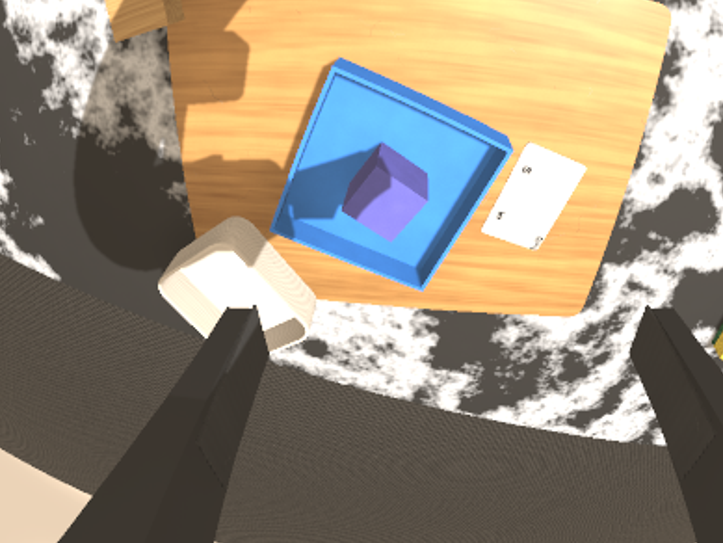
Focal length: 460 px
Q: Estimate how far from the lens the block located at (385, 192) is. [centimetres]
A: ~30.5 cm
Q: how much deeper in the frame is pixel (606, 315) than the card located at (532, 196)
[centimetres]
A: ~7.0 cm
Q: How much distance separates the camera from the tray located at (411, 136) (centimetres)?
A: ~32.2 cm
